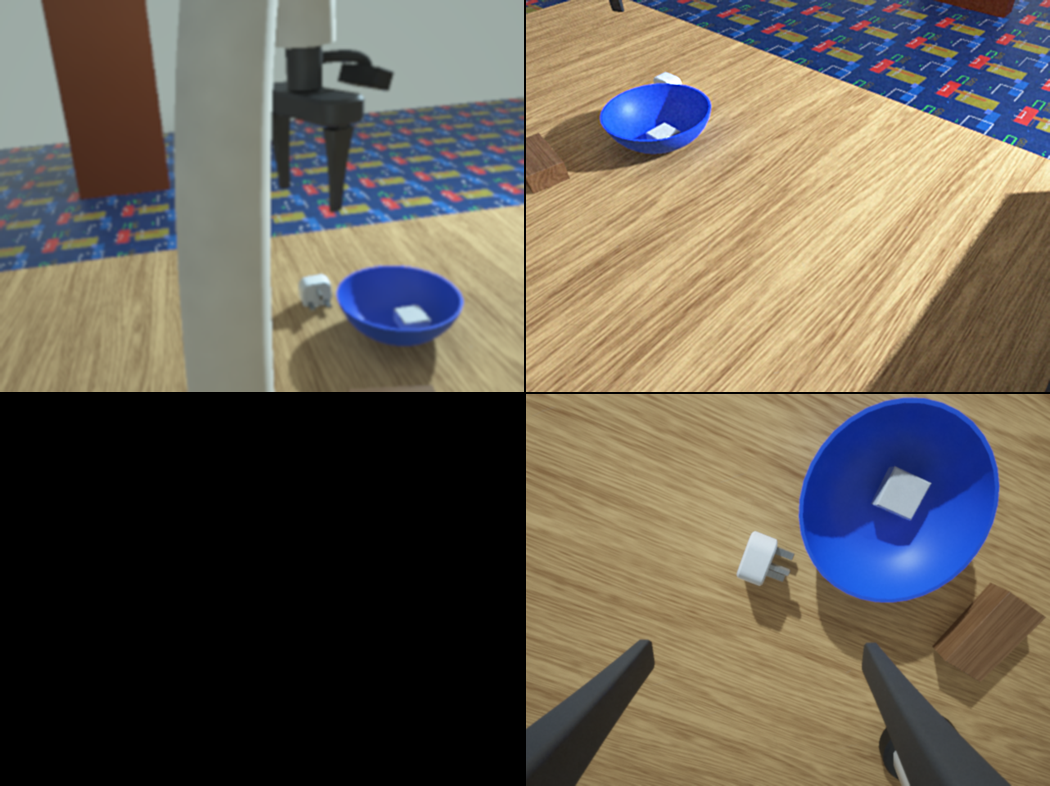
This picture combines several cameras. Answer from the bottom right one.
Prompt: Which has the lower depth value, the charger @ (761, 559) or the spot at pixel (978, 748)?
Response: The charger @ (761, 559), it seems.

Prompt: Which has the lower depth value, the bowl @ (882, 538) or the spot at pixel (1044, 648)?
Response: The bowl @ (882, 538), it seems.

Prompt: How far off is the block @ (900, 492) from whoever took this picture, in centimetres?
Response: It's 24.6 centimetres away.

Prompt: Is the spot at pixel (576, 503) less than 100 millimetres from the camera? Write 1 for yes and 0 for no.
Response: 0

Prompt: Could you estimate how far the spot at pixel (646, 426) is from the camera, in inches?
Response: I'd say 9.7 inches.

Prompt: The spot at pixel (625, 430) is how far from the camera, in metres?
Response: Looks like 0.246 metres.

